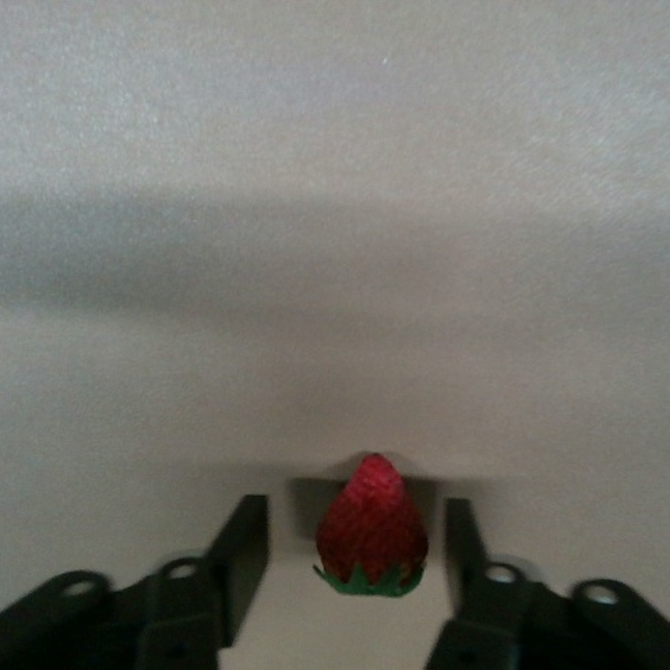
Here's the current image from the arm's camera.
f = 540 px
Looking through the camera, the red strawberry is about 0.14 m away.
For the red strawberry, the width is 0.03 m.
